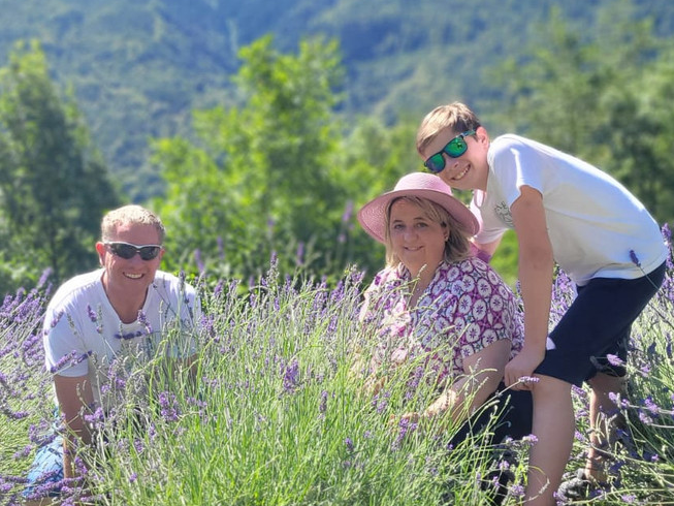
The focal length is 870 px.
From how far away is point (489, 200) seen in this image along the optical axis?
3176 mm

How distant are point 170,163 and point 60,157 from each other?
12.6 m

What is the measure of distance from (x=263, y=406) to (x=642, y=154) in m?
29.6

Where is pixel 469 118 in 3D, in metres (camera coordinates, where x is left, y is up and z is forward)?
(-0.48, 0.49, 3.14)

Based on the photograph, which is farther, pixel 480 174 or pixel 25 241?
pixel 25 241

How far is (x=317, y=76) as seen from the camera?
23.6 metres

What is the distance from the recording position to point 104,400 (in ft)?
10.5

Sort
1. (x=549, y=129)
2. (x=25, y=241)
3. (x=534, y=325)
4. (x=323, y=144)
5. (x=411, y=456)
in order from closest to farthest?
1. (x=411, y=456)
2. (x=534, y=325)
3. (x=25, y=241)
4. (x=323, y=144)
5. (x=549, y=129)

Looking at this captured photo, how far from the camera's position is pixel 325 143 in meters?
22.5

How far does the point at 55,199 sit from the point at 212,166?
1000cm

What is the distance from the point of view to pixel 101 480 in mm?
2297

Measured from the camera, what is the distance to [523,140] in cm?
296

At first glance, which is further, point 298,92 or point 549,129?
point 549,129

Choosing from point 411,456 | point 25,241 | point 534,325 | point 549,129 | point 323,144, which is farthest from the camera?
point 549,129

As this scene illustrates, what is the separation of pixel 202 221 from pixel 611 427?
6.70 metres

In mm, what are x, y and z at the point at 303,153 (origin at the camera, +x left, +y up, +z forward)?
(838, 2529, 22046)

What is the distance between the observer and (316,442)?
2.34 metres

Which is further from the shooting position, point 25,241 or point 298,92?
point 298,92

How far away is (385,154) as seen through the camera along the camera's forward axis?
4452cm

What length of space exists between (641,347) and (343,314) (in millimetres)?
1194

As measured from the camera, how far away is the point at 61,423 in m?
2.65

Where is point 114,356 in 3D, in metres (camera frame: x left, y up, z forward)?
(0.80, -0.37, 3.13)

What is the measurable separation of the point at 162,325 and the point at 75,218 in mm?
12206
